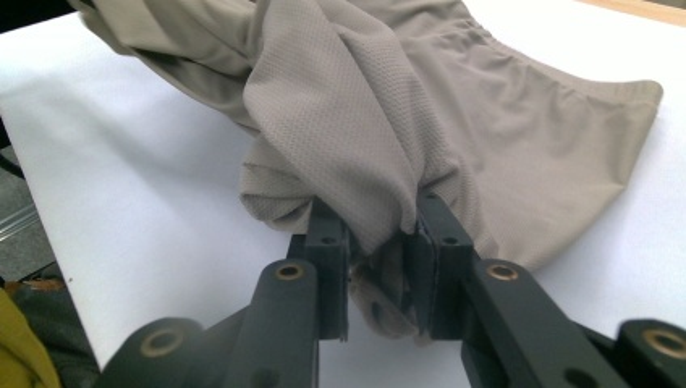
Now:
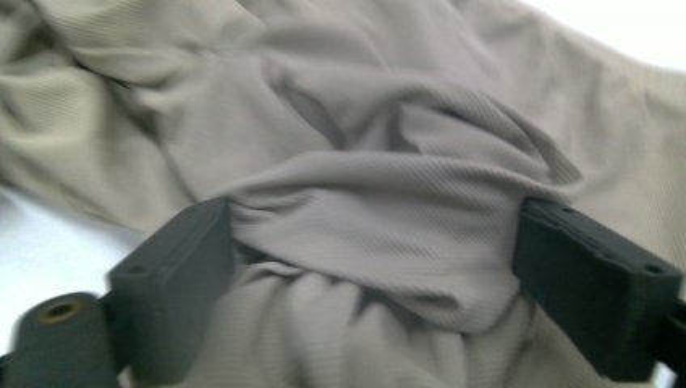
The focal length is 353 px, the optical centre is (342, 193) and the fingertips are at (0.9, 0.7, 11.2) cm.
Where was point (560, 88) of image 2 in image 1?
[531, 97]
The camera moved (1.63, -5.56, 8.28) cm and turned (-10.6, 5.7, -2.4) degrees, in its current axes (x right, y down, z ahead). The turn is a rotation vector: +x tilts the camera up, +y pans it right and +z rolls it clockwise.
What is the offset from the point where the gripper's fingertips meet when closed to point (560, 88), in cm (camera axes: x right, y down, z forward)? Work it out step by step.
Same point in image 1: (531, 97)
Lens distortion: small
Corrected for the turn = (531, 97) rotated by (10.6, -5.7, 2.4) degrees = (504, 37)
Shift in x = 504 - 560 = -56 px
Pixels from centre = 504 - 342 = 162 px
Depth = (focal length * move right - pixels from centre * move ahead) / shift = (353 * 1.63 - 162 * 8.28) / (-56) = (575.39 - 1341.36) / (-56) = -765.97 / (-56) = 13.7 cm
Right of the camera = (x - centre x) * depth / focal length = (560 - 342) * 13.7 / 353 = 8.5 cm
Down from the camera = (y - centre y) * depth / focal length = (88 - 193) * 13.7 / 353 = -4.1 cm
From the fingertips = (right, down, depth) - fingertips = (8.5, -4.1, 13.7) - (0.9, 0.7, 11.2) = (7.6, -4.8, 2.5) cm
If I closed now, would that point be between the fingertips? no
